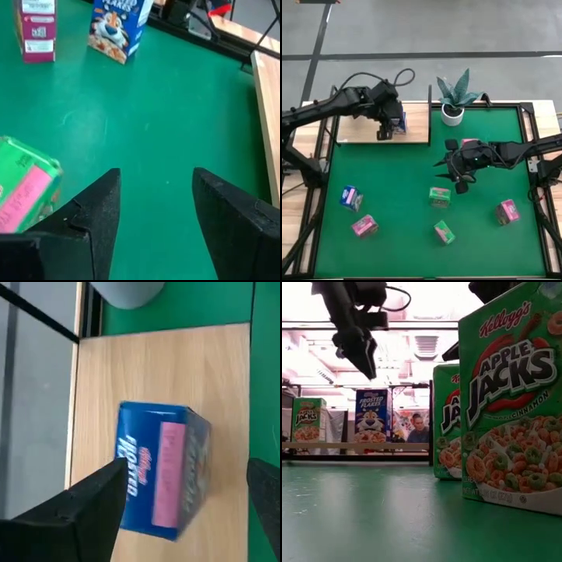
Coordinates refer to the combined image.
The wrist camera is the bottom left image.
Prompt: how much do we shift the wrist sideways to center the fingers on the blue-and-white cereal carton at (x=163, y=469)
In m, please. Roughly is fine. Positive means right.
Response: -0.01

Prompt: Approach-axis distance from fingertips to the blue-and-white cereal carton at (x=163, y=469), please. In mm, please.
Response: 21

